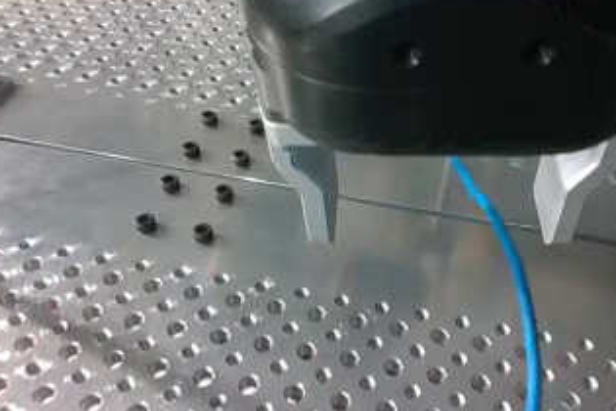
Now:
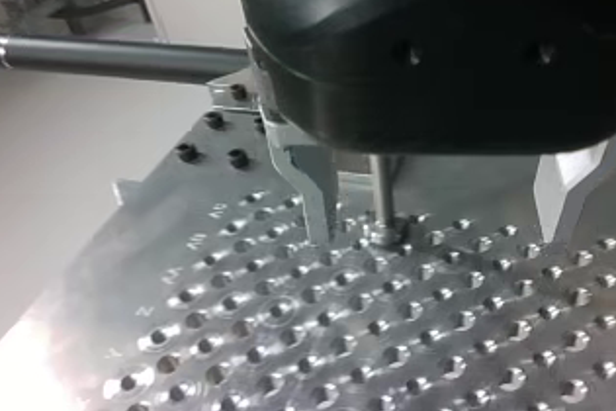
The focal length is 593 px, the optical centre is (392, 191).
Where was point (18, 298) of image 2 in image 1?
out of view
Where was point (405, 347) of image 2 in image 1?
out of view
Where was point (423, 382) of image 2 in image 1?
out of view
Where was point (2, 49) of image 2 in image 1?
out of view
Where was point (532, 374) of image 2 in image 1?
out of view
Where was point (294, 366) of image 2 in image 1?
out of view
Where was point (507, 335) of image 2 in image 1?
out of view
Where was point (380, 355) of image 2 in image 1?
out of view
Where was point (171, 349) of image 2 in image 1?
out of view
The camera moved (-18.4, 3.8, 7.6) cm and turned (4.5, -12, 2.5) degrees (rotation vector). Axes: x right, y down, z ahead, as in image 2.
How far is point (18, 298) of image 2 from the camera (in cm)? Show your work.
In image 1: out of view, so can't triangulate
Estimated depth ≈ 121.1 cm
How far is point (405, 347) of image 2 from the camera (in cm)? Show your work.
In image 1: out of view, so can't triangulate
Estimated depth ≈ 21.5 cm
